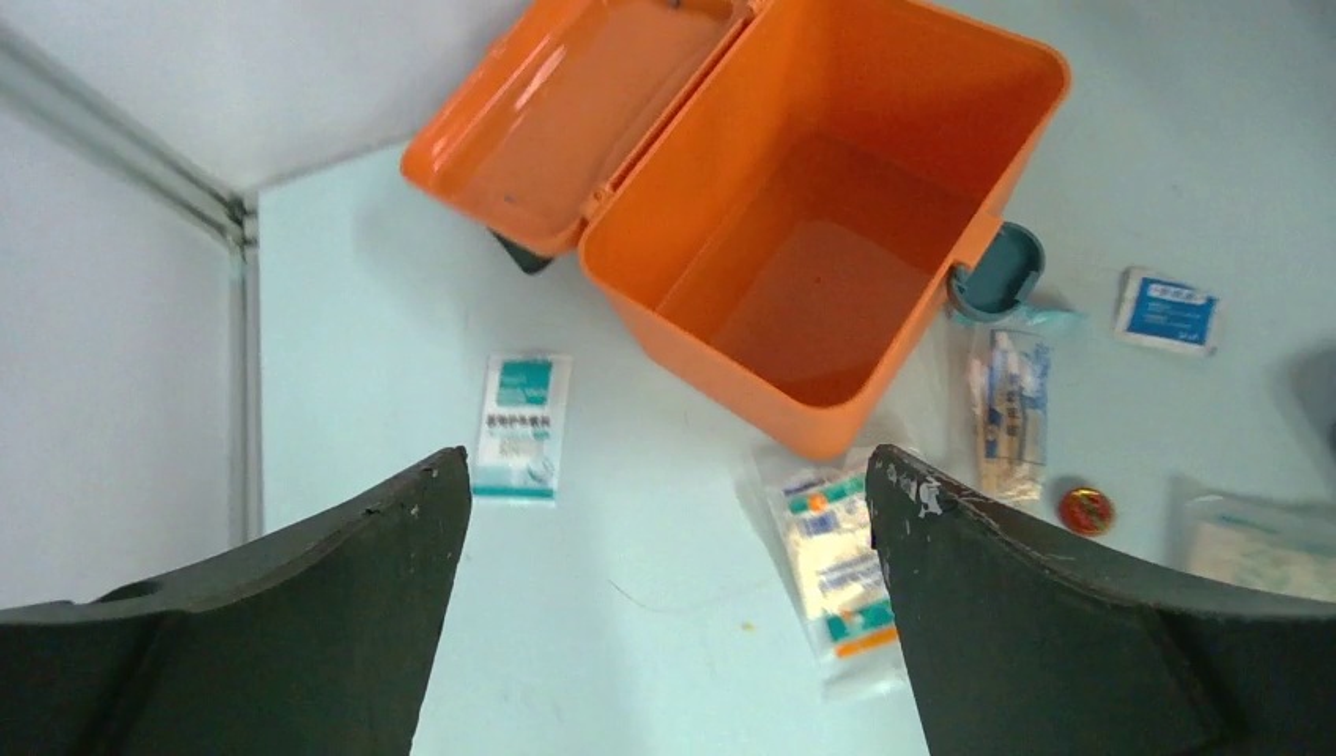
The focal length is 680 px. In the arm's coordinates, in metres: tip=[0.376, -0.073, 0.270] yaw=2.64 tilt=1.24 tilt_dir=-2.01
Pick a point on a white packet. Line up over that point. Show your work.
White packet: pixel (517, 457)
Where the gripper would land: (753, 569)
Error right in the image ~ -0.148 m
Error up in the image ~ 0.072 m
Image right, in the arm's axes = (cos(yaw), sin(yaw)) = (cos(2.64), sin(2.64)) = (-0.877, 0.481)
Image up, in the arm's axes = (-sin(yaw), cos(yaw)) = (-0.481, -0.877)
Move = error right * image right + error up * image up = -0.148 * (-0.877, 0.481) + 0.072 * (-0.481, -0.877) = (0.095, -0.134) m
Target = tip + move = (0.376, -0.073) + (0.095, -0.134) = (0.471, -0.207) m
Distance to move = sqrt(0.095**2 + (-0.134)**2) = 0.164 m
Lined up before the move (within 0.02 m)? 0.164 >= 0.02, so no
